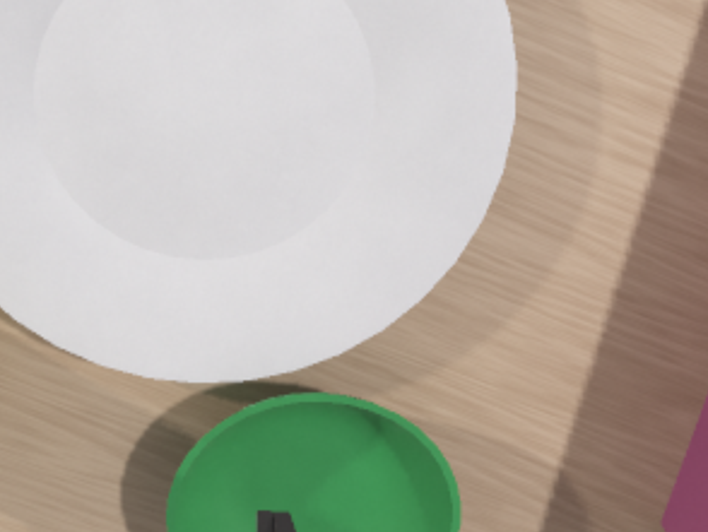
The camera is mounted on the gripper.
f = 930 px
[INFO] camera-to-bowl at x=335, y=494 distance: 363 mm
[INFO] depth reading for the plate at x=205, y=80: 290 mm
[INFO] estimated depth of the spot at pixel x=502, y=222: 329 mm
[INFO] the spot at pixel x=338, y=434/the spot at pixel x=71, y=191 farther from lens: The spot at pixel x=338, y=434
